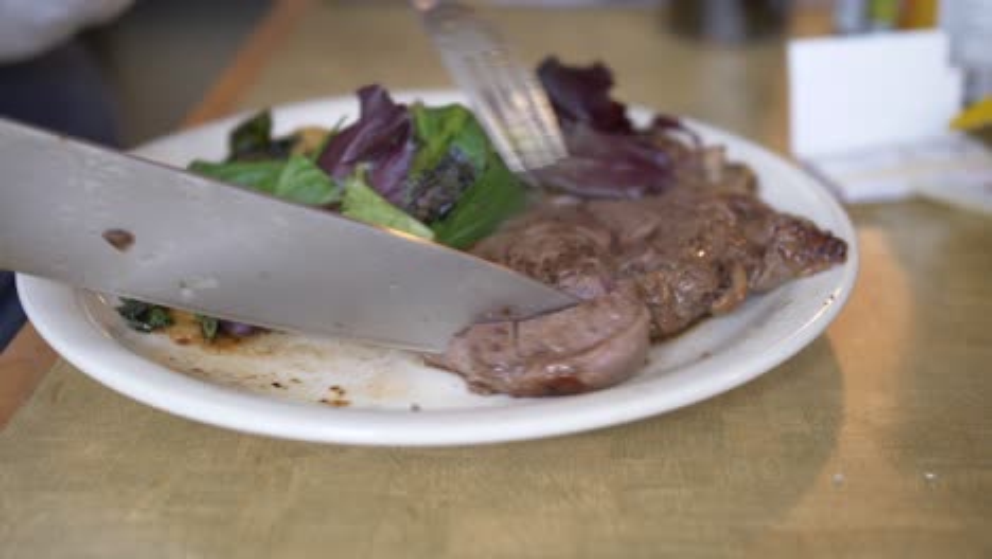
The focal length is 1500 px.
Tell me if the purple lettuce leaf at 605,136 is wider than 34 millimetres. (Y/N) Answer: Y
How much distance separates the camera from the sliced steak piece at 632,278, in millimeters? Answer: 511 millimetres
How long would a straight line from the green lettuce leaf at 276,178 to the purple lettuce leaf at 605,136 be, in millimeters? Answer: 135 millimetres
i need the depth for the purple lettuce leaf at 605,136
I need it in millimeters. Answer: 609 millimetres
